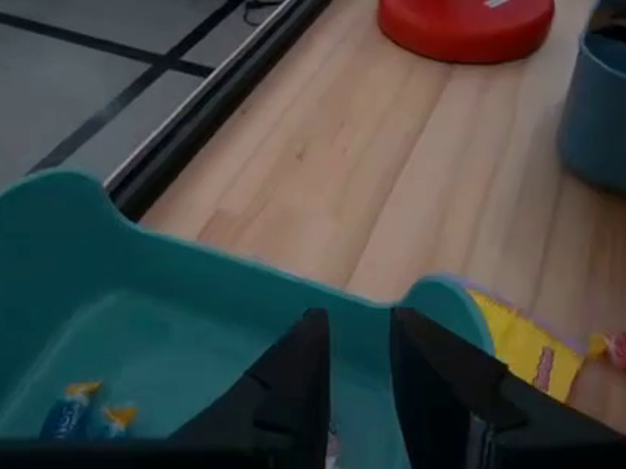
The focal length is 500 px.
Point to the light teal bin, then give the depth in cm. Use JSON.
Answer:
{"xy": [39, 317], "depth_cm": 23.2}

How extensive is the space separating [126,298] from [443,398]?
21.6 centimetres

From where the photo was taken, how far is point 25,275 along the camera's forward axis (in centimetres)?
22.0

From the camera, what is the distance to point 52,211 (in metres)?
0.219

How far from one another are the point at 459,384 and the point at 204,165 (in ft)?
0.937

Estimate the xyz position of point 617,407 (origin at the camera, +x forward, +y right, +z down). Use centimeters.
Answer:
(22.5, 13.7, 7.8)

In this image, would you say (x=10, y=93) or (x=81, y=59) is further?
(x=81, y=59)

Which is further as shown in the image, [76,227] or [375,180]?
[375,180]

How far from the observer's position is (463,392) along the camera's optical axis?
0.068 metres

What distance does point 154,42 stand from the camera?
1990mm

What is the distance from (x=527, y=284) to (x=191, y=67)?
182.6cm

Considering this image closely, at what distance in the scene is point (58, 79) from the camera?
1841 millimetres

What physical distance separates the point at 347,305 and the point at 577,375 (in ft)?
0.393

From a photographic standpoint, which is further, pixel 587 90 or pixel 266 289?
pixel 587 90

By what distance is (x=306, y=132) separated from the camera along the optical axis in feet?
1.154

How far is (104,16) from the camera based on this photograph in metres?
2.130

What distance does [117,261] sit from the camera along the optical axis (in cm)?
24.4

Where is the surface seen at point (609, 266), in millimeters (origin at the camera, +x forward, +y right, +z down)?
(276, 163, 18)
